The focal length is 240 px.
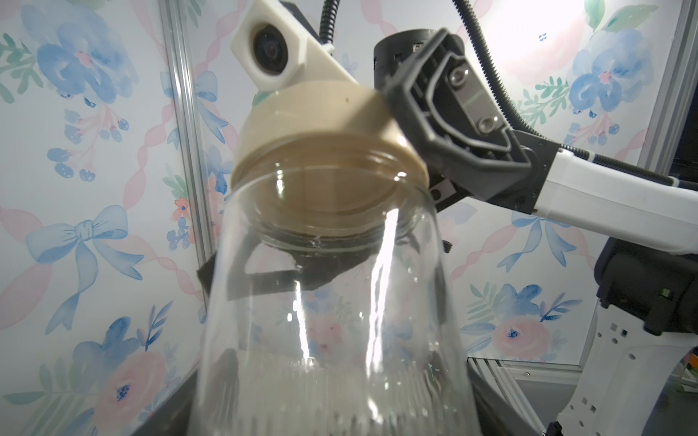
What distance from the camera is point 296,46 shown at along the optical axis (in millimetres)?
121

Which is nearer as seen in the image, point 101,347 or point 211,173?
point 101,347

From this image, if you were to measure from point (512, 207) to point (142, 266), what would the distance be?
656 mm

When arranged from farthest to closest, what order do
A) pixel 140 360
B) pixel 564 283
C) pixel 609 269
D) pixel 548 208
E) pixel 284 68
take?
pixel 564 283
pixel 140 360
pixel 609 269
pixel 548 208
pixel 284 68

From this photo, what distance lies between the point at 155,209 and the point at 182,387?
0.60m

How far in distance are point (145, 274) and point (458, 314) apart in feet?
2.43

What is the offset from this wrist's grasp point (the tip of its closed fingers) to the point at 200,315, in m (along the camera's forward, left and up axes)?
(0.588, 0.403, -0.194)

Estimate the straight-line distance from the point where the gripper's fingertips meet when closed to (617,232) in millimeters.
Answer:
267

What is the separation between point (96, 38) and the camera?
417 millimetres

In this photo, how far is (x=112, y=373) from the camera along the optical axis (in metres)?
0.46

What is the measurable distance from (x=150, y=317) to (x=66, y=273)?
0.622 ft

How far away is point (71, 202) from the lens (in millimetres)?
392

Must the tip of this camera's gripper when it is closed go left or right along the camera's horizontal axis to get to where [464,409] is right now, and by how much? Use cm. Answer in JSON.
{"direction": "right", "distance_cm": 3.3}

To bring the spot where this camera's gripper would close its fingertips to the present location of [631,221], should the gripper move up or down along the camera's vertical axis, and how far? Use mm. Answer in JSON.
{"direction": "up", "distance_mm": 52}

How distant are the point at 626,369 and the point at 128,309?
782 mm

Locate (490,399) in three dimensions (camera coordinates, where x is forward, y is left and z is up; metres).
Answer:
(0.071, -0.043, -0.048)

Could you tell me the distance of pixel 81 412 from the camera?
40.6cm

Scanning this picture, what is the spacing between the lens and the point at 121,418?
18.52 inches

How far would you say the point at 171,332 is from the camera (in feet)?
1.93

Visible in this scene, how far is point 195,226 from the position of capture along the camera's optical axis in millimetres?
648

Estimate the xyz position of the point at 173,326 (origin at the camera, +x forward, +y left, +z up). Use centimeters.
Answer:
(59.4, 41.6, -23.8)

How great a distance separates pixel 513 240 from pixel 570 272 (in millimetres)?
162

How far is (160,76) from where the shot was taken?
1.753 feet

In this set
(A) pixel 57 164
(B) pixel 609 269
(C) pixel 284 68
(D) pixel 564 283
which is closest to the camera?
(C) pixel 284 68

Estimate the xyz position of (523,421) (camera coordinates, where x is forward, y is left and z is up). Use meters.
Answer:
(0.062, -0.046, -0.048)

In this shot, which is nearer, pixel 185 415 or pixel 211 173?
pixel 185 415

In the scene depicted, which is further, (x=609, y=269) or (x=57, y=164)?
(x=57, y=164)
